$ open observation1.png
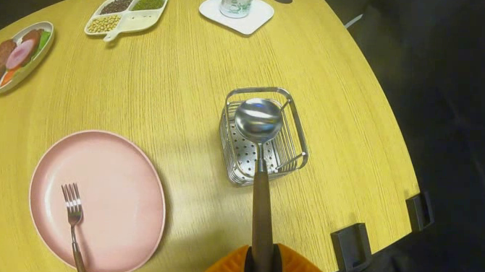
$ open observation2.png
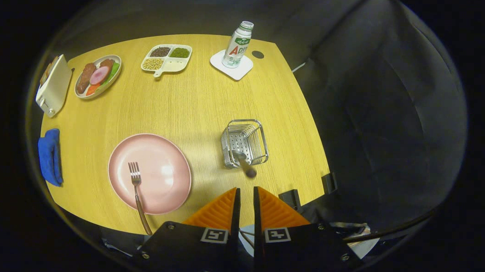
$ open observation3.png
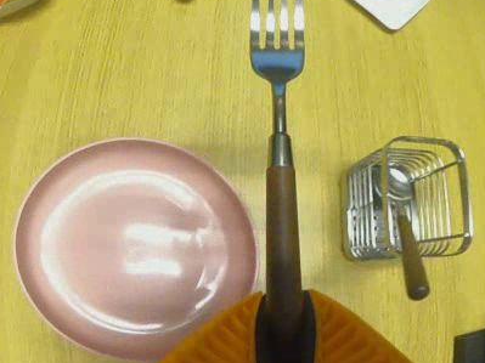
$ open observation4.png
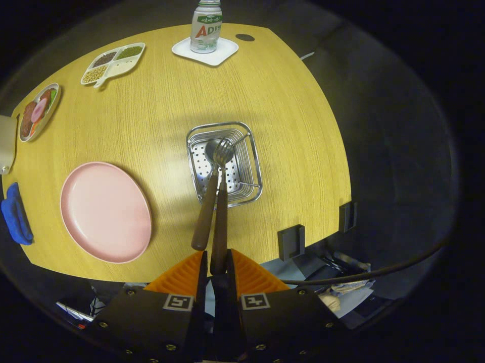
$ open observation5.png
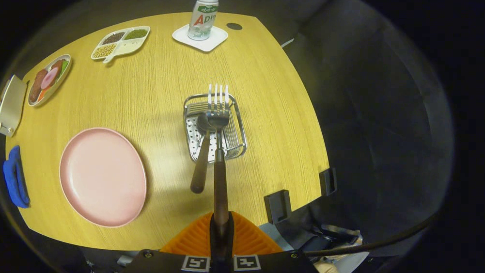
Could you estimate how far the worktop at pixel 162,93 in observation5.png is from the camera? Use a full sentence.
The camera is separated from the worktop at pixel 162,93 in observation5.png by 28.1 cm.
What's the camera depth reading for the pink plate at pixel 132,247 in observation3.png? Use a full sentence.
The pink plate at pixel 132,247 in observation3.png lies at roughly 31.8 cm from the camera.
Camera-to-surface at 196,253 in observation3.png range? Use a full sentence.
The depth of the surface at 196,253 in observation3.png is 32.4 cm.
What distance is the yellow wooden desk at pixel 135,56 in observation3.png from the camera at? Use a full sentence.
Looking through the camera, the yellow wooden desk at pixel 135,56 in observation3.png is about 36.8 cm away.
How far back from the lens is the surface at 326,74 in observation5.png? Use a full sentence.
In camera coordinates, the surface at 326,74 in observation5.png has a depth of 51.2 cm.
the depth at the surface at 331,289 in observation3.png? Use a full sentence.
Along the camera's viewing axis, the surface at 331,289 in observation3.png is 33.8 cm out.
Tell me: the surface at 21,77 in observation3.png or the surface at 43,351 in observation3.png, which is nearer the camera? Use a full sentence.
Depth-wise, of the surface at 21,77 in observation3.png and the surface at 43,351 in observation3.png, the nearer is the surface at 43,351 in observation3.png.
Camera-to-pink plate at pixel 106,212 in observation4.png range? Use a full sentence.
The depth of the pink plate at pixel 106,212 in observation4.png is 20.4 cm.
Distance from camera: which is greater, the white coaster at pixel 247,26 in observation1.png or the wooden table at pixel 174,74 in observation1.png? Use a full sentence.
Looking at the white coaster at pixel 247,26 in observation1.png and the wooden table at pixel 174,74 in observation1.png, the one further back is the white coaster.
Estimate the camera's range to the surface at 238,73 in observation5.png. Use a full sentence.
By my estimate, the surface at 238,73 in observation5.png is 35.9 cm from the camera.
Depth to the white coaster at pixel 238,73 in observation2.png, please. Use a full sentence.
The z-distance from the camera to the white coaster at pixel 238,73 in observation2.png is 45.6 cm.
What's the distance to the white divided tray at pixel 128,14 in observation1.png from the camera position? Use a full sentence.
From the lens, the white divided tray at pixel 128,14 in observation1.png is about 36.3 cm away.
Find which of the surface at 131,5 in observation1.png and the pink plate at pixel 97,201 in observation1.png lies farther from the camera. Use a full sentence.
Between the pink plate at pixel 97,201 in observation1.png and the surface at 131,5 in observation1.png, the one that lies farther from the camera is the surface at 131,5 in observation1.png.
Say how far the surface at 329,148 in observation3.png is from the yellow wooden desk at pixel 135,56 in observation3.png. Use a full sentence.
In the real scene, the surface at 329,148 in observation3.png and the yellow wooden desk at pixel 135,56 in observation3.png are separated by 22.3 cm, point to point.
